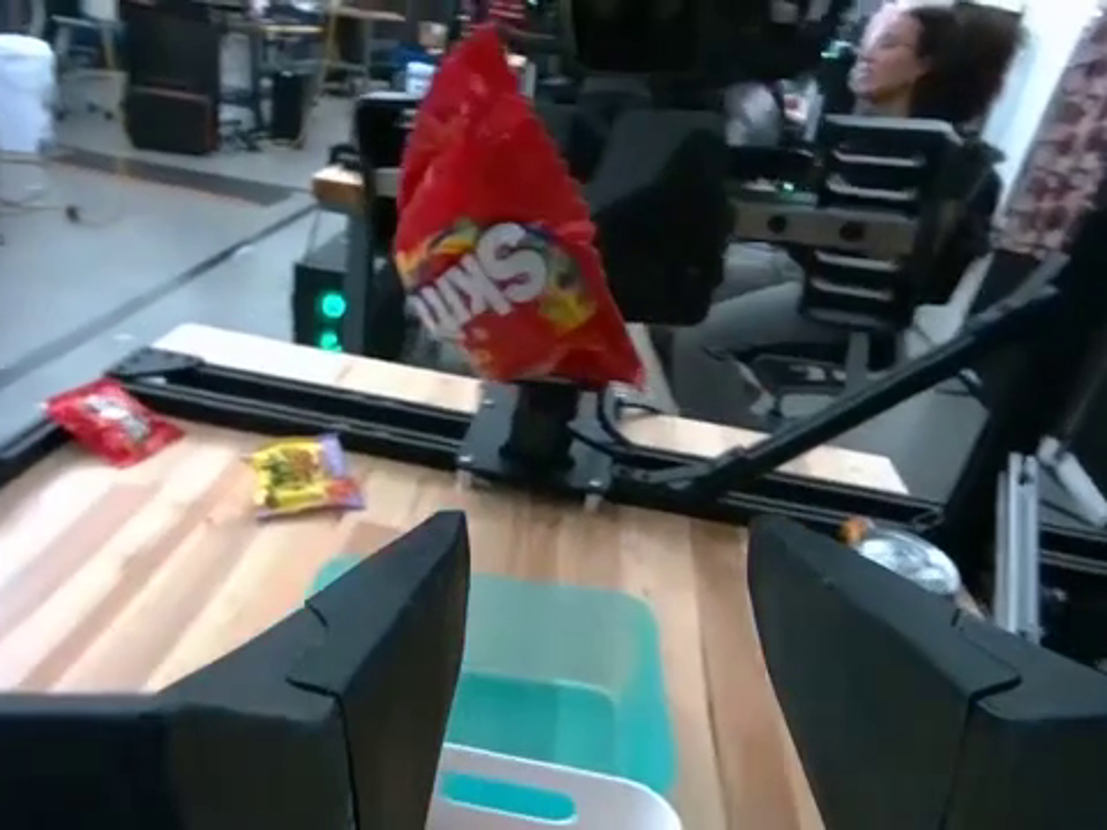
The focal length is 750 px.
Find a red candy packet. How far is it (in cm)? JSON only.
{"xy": [107, 418], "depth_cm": 58.7}
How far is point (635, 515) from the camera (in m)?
0.622
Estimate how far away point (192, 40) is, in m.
4.811
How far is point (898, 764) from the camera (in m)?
0.071
